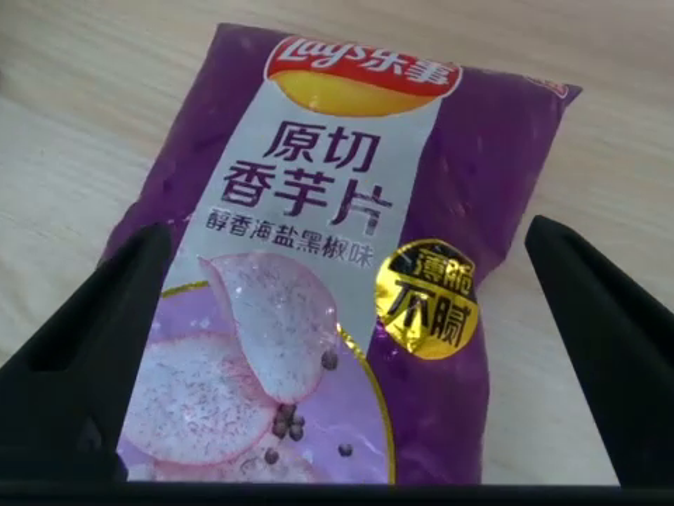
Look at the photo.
What's the distance to the chip bag near (334, 267) from the camera position? Tell me briefly.
=> Roughly 13.2 centimeters from the viewpoint.
What's the distance to the point at (271, 457) from the camera position? Tell me briefly.
=> Roughly 12.0 centimeters from the viewpoint.
What's the distance to the point at (530, 137) from the camera position? Tell me briefly.
=> Roughly 17.1 centimeters from the viewpoint.
What's the distance to the point at (72, 78) from the camera position? Tell me briefly.
=> Roughly 24.4 centimeters from the viewpoint.
